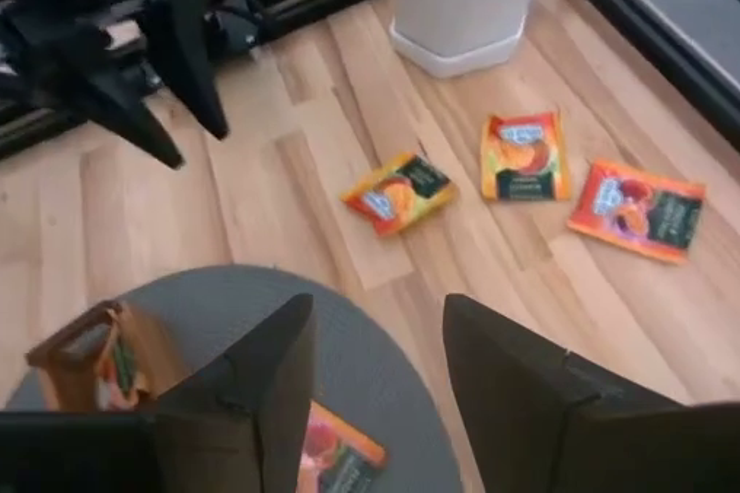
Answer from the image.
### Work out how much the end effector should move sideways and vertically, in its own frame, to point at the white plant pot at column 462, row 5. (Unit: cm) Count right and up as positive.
8.4, 9.3

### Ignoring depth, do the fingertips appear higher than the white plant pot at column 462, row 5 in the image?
no

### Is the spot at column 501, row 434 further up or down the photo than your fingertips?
down

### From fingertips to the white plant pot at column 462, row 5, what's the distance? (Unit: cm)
33.0

